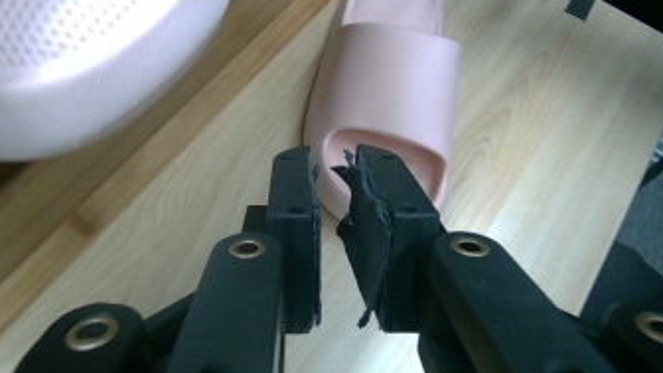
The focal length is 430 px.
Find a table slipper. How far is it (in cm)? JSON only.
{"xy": [389, 83], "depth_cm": 27.7}
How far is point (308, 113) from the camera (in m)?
0.322
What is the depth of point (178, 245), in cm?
29.6
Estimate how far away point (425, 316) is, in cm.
8.4
